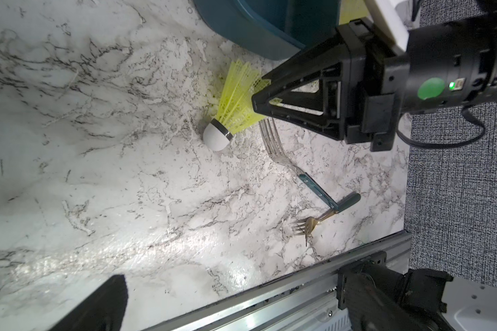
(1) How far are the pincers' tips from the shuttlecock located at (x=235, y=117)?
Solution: roughly 5.8 in
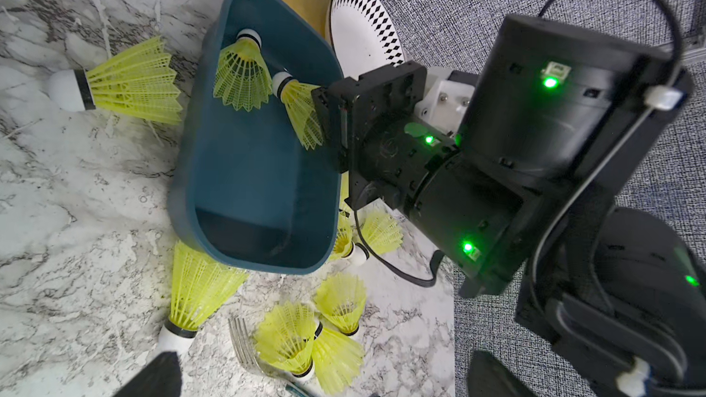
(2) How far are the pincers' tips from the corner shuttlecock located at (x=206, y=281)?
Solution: roughly 6.7 in
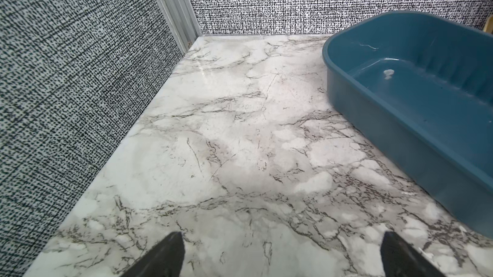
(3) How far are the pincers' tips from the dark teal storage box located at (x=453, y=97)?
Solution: roughly 11.1 in
